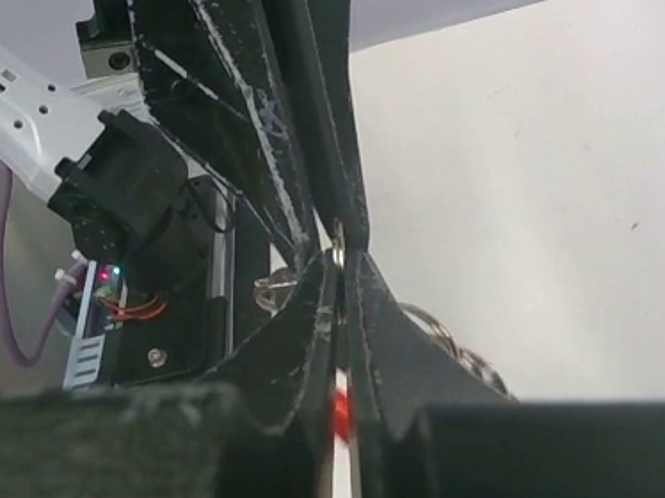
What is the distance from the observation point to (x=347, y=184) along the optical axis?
15.3 cm

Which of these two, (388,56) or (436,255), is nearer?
(436,255)

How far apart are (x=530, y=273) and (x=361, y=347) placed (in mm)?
416

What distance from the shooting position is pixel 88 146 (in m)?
0.451

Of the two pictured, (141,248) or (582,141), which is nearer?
(141,248)

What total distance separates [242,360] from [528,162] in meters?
0.494

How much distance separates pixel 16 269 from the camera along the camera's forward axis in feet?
2.098

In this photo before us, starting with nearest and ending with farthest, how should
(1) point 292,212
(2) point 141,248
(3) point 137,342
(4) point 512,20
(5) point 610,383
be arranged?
1. (1) point 292,212
2. (5) point 610,383
3. (2) point 141,248
4. (3) point 137,342
5. (4) point 512,20

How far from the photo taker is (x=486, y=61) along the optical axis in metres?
0.635

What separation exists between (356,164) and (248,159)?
34 mm

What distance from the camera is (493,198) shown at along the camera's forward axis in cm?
53.7

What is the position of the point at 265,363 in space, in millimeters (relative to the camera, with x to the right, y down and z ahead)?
(-8, 14, 89)

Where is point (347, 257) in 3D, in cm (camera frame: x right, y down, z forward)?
(0.3, 0.1, 14.4)

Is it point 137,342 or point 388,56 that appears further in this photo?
point 388,56

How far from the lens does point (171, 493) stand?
0.105 ft

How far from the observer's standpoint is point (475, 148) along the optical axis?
22.55 inches

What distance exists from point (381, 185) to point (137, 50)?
0.406 metres

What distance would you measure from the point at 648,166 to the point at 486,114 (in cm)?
14.3

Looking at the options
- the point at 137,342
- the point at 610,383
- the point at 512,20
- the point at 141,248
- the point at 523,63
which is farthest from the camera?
the point at 512,20

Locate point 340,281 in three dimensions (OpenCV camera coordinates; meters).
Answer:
(0.002, 0.006, 0.127)

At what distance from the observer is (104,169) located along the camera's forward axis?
0.453m

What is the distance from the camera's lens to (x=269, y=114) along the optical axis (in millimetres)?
151

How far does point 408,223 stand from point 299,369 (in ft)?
1.523
